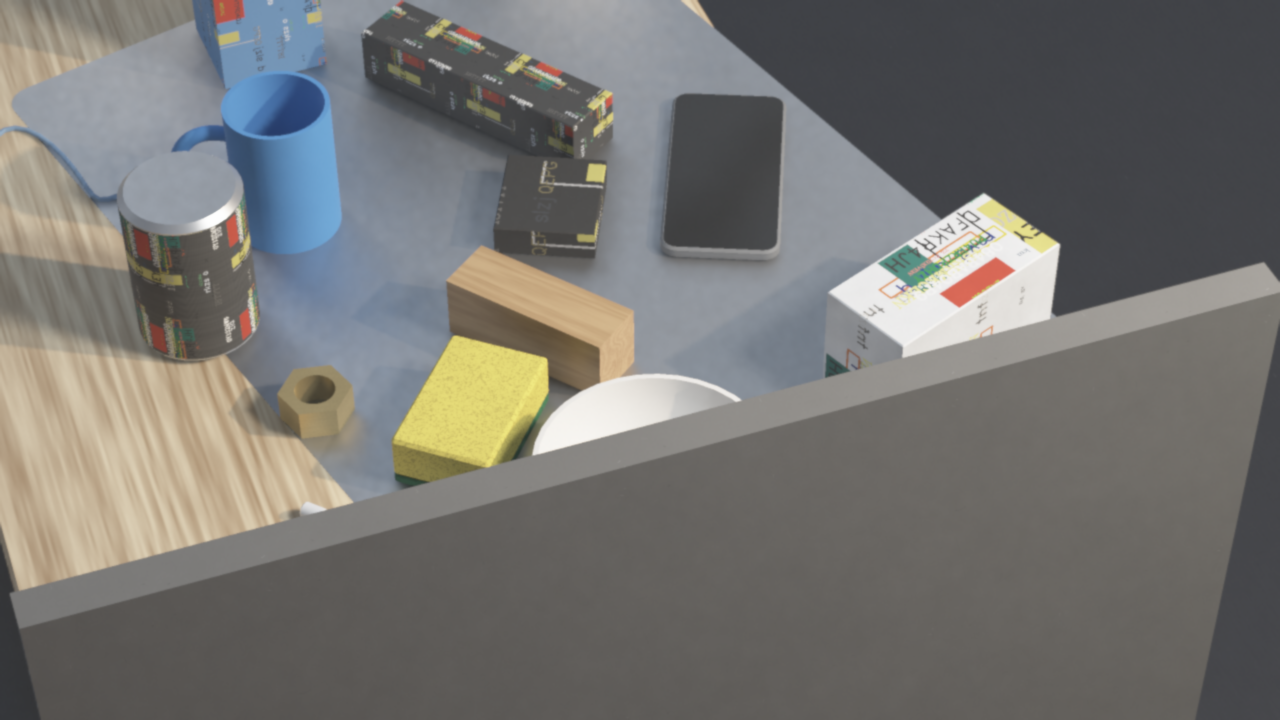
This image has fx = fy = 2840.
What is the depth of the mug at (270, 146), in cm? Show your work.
Actual size ≈ 11.0 cm
Endpoints: (226, 93), (338, 226)
Size in the image = sqrt((338 - 226)^2 + (226 - 93)^2) = 174 px
Depth = focal length * actual size / size in the image = 2840 * 11.0 / 174 = 179.5 cm
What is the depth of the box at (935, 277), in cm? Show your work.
Actual size ≈ 14.6 cm
Endpoints: (827, 306), (1059, 245)
Size in the image = sqrt((1059 - 827)^2 + (306 - 245)^2) = 240 px
Depth = focal length * actual size / size in the image = 2840 * 14.6 / 240 = 172.8 cm
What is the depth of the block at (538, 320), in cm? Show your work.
Actual size ≈ 12.3 cm
Endpoints: (446, 281), (633, 361)
Size in the image = sqrt((633 - 446)^2 + (361 - 281)^2) = 203 px
Depth = focal length * actual size / size in the image = 2840 * 12.3 / 203 = 172.1 cm
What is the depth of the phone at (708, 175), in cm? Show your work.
Actual size ≈ 7.5 cm
Endpoints: (666, 173), (782, 179)
Size in the image = sqrt((782 - 666)^2 + (179 - 173)^2) = 116 px
Depth = focal length * actual size / size in the image = 2840 * 7.5 / 116 = 183.6 cm
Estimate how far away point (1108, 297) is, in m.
2.700
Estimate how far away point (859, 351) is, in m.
1.657
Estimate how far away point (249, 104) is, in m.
1.777
